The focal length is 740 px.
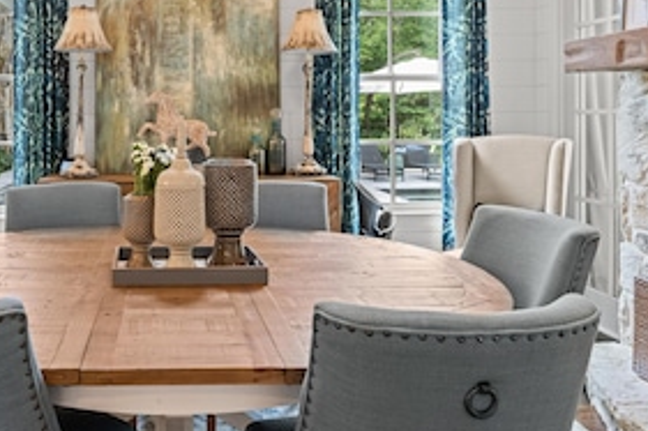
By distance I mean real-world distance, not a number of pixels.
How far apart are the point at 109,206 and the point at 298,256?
968 mm

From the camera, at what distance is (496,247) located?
226 cm

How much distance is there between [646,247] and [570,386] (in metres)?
2.10

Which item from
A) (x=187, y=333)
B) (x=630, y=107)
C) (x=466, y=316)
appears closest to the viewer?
(x=466, y=316)

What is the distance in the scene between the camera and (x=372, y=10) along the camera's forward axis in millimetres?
4803

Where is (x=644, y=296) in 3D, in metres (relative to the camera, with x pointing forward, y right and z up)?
(3.06, 1.15, -0.28)

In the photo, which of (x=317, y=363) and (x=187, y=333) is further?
(x=187, y=333)

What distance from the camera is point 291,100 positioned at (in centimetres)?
449

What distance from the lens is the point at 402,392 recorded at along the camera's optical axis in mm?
1138

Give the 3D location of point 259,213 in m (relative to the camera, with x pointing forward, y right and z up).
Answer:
(2.91, -0.26, 0.01)

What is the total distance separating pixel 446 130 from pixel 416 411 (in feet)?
12.0

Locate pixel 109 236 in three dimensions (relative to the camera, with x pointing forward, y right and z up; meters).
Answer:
(2.44, -0.73, -0.07)

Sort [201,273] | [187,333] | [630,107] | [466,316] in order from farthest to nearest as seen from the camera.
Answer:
[630,107]
[201,273]
[187,333]
[466,316]

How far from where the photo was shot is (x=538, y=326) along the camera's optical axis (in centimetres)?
115

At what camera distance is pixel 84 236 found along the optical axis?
2.42 meters

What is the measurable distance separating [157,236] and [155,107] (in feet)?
8.27

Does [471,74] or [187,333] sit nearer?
[187,333]

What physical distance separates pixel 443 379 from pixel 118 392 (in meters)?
0.55

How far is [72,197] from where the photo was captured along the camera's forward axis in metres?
2.74

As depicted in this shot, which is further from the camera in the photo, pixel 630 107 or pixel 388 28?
pixel 388 28

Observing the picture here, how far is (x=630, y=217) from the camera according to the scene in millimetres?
3257

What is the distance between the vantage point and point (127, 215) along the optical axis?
6.52 feet

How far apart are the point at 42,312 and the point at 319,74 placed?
311cm
